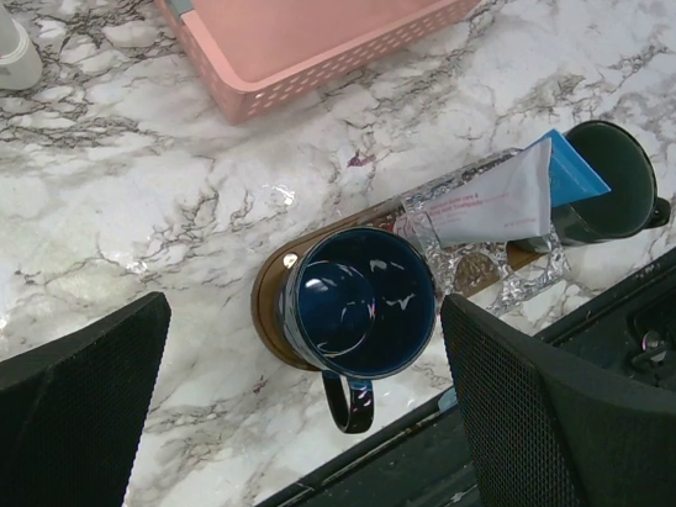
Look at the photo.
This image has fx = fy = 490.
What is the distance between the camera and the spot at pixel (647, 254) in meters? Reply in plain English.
0.511 m.
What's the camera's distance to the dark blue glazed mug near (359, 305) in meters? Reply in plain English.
Depth: 0.357 m.
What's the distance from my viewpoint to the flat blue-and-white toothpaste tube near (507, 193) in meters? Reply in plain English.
About 0.257 m from the camera.
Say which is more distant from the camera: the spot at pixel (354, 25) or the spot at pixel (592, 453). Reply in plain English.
The spot at pixel (354, 25) is further.
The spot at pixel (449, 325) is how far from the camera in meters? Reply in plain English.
The depth is 0.141 m.
